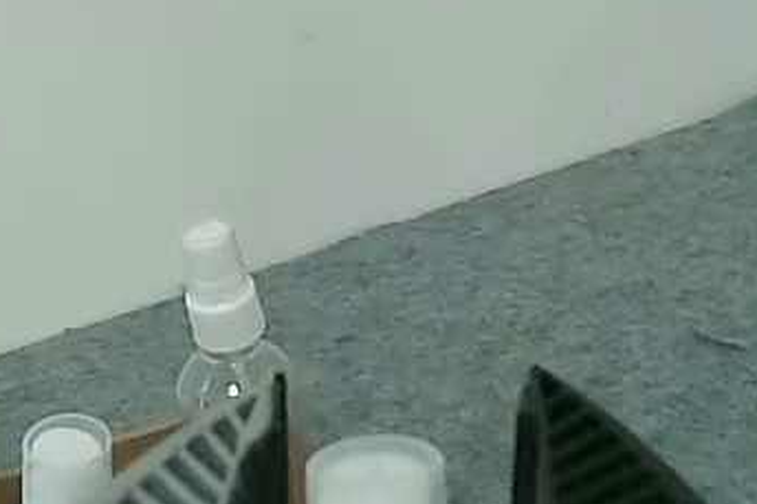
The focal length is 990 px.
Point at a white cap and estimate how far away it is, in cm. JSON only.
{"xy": [225, 315], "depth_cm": 29.9}
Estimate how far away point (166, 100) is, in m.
0.514
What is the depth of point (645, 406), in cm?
37.4
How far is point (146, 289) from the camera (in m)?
0.547
